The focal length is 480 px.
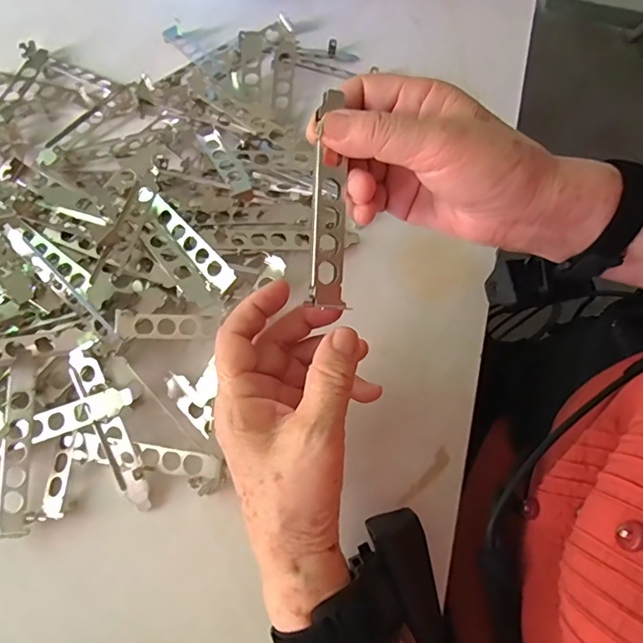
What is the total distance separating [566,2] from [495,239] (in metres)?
1.502

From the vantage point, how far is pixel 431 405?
1.146ft

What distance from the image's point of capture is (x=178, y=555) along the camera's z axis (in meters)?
0.311

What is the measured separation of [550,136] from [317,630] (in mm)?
1768

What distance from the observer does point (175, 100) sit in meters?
0.427

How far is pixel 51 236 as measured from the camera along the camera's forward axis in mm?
363

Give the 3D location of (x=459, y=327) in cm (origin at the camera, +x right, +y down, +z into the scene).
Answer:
(10.7, 0.5, 36.9)

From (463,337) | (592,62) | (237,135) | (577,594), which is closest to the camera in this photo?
(577,594)

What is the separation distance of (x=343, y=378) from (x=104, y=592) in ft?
0.717

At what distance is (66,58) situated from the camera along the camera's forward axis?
1.507ft

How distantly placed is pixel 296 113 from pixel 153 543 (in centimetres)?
37.4

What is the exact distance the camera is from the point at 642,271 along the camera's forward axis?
0.299 m

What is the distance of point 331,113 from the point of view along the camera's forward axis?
259mm

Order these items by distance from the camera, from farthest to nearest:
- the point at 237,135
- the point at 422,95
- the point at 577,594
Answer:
the point at 237,135 → the point at 422,95 → the point at 577,594

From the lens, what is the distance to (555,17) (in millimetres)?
1383

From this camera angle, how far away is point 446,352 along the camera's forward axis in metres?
0.363

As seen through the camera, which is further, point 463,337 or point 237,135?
point 237,135

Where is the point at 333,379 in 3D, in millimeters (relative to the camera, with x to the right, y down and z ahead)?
(6, 30, 247)

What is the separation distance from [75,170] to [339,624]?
39.9 centimetres

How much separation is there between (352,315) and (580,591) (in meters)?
0.223

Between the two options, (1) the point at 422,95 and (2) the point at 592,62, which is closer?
(1) the point at 422,95

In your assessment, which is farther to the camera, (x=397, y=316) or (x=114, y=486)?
(x=397, y=316)

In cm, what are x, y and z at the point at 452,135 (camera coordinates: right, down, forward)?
(6.7, -9.5, 24.2)
